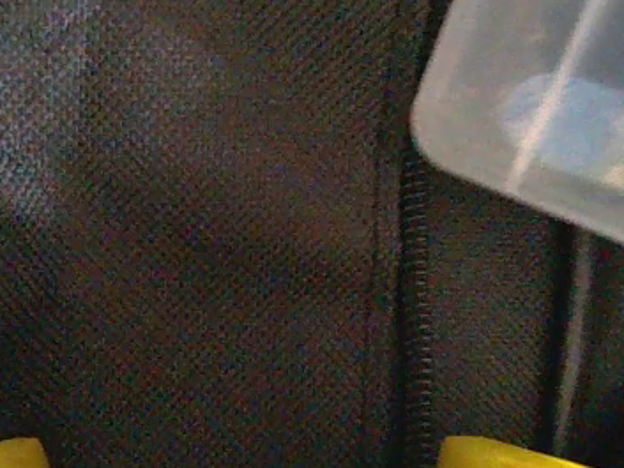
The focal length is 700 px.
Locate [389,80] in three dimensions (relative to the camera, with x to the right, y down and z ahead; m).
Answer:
(0.011, -0.021, 0.098)

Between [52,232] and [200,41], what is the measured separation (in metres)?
0.03

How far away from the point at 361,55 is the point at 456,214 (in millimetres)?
28

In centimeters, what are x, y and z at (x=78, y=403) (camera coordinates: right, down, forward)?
(-3.3, 2.4, 9.5)

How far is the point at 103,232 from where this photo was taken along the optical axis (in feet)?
0.30

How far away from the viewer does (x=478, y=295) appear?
10.8 cm

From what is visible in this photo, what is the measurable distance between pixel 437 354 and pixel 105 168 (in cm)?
5.6

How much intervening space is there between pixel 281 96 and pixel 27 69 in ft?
0.11

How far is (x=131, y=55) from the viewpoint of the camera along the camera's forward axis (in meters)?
0.09

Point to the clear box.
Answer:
(608, 41)

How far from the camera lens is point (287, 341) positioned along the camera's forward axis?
10.1cm

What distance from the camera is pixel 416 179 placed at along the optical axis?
10.4cm

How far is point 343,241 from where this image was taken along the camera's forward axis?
97 mm

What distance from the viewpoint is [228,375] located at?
0.10 metres

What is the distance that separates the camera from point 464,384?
0.11 meters
